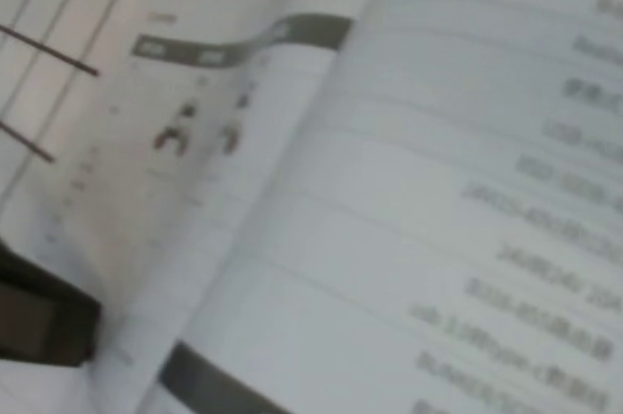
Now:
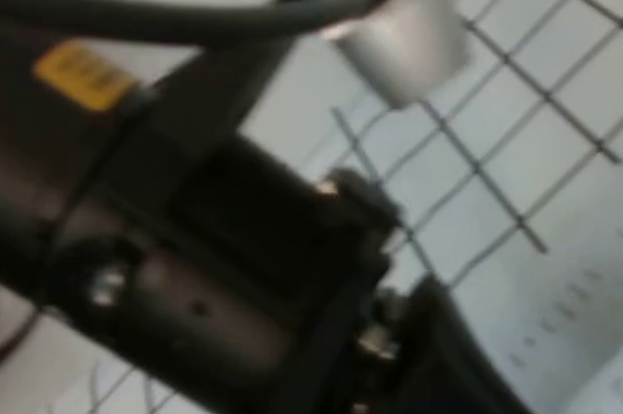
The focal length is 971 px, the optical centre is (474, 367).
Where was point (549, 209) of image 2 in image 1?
[54, 128]
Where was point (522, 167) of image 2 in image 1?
[32, 107]
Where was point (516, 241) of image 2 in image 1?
[36, 165]
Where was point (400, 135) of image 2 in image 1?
out of view
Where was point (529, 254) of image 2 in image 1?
[47, 170]
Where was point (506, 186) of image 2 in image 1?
[23, 127]
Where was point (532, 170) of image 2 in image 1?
[40, 107]
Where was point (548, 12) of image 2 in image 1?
out of view
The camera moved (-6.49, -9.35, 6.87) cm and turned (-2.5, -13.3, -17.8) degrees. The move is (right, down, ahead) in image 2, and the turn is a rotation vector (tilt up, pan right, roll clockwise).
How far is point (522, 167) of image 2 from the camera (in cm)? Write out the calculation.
Match in image 1: (32, 107)
Lens distortion: small
Without the rotation = (32, 107) rotated by (2.5, 13.3, 17.8) degrees = (374, -4)
Shift in y = -4 − 167 = -171 px
Pixels from centre = -4 − 367 = -371 px
Depth = (focal length × move down − pixels from centre × move ahead) / shift = (971 × (-9.35) − (-371) × 6.87) / (-171) = (-9078.85 − (-2548.77)) / (-171) = -6530.08 / (-171) = 38.2 cm
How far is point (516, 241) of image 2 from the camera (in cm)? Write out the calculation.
Match in image 1: (36, 165)
Lens distortion: small
Without the rotation = (36, 165) rotated by (2.5, 13.3, 17.8) degrees = (361, 51)
Shift in y = 51 − 241 = -190 px
Pixels from centre = 51 − 367 = -316 px
Depth = (focal length × move down − pixels from centre × move ahead) / shift = (971 × (-9.35) − (-316) × 6.87) / (-190) = (-9078.85 − (-2170.92)) / (-190) = -6907.93 / (-190) = 36.4 cm
